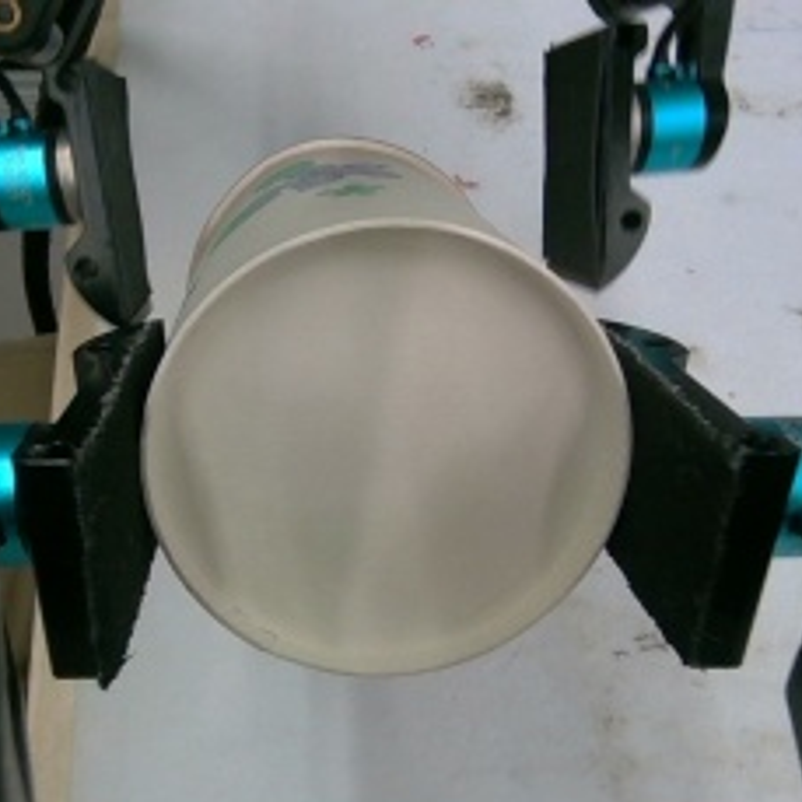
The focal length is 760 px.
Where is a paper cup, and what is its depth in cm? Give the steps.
Location: (386, 436)
Opposite edges: (205, 600), (524, 257)
Apparent span = sqrt((524 - 205)^2 + (600 - 257)^2) = 468 px
Real span ≈ 5.3 cm
Depth = focal length * real span / apparent span = 760 * 5.3 / 468 = 8.6 cm
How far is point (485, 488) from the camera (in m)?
0.088
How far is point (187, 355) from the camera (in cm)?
8.3
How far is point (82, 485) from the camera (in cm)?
7.3
